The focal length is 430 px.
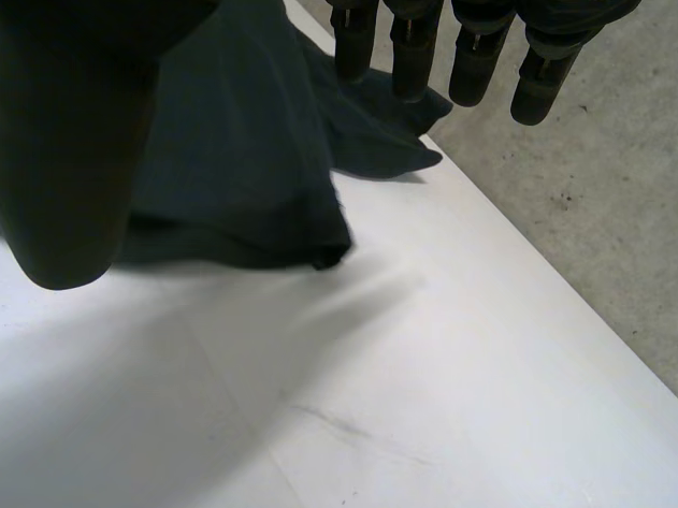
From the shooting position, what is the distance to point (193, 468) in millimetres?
155

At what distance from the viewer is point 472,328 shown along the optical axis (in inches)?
12.96

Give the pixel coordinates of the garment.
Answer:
[242,157]

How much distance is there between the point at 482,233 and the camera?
0.509m

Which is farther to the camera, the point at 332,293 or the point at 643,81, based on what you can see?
the point at 643,81

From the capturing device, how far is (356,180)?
39.5 centimetres

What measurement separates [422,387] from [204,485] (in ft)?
0.449

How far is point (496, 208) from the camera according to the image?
2.044 ft

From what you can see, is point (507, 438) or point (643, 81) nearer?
point (507, 438)

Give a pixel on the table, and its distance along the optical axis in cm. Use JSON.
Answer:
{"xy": [370, 404], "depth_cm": 21.8}

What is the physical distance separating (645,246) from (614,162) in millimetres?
115

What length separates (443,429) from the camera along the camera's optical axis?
0.237 m

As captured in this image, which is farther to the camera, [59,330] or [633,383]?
[633,383]

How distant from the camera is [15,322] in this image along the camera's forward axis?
152mm

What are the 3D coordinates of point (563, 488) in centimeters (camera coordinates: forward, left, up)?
(26.6, -14.1, -14.7)

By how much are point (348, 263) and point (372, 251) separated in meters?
0.036

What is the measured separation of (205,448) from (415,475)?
4.11 inches

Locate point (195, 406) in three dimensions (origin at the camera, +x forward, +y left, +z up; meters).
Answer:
(0.169, 0.058, -0.061)

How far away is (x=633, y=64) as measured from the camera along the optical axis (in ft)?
1.690
